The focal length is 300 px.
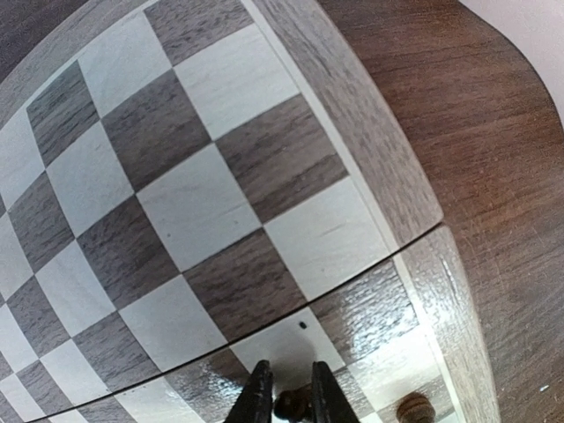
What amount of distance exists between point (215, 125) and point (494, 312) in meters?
0.157

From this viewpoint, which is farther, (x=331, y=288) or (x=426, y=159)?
(x=426, y=159)

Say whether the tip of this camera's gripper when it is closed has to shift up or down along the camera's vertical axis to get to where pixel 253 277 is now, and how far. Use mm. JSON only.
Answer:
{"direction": "up", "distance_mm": 35}

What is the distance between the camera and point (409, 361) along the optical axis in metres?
0.098

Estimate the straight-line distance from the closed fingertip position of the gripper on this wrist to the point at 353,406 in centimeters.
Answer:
3.2

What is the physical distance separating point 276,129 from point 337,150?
0.019m

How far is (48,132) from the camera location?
83 mm

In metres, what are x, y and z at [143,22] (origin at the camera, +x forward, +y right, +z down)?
(0.080, -0.052, -0.070)

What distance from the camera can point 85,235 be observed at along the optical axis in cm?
8.7

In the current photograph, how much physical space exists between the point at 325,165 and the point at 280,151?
0.046 ft

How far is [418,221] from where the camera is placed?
0.091m

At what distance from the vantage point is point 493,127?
0.376ft

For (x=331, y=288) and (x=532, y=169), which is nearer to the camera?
(x=331, y=288)

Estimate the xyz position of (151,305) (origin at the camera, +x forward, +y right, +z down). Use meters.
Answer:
(0.091, -0.047, 0.029)

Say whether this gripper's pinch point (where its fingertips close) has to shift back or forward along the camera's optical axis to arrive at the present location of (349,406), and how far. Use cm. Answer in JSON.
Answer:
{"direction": "back", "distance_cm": 2.8}

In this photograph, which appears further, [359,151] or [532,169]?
[532,169]

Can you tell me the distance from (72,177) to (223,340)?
0.257ft

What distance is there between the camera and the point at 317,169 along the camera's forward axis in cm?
8.8

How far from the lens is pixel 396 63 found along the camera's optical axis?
0.110 meters

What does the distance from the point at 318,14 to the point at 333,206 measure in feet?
0.213

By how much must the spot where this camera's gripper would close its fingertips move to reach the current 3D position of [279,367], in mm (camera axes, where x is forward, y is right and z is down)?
(2, -5, -1)

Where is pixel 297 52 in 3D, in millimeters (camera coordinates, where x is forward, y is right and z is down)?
(84, 2, -53)

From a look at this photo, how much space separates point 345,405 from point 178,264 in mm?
65

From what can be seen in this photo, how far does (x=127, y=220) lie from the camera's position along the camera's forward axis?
88mm

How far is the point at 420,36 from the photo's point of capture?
10.8 cm
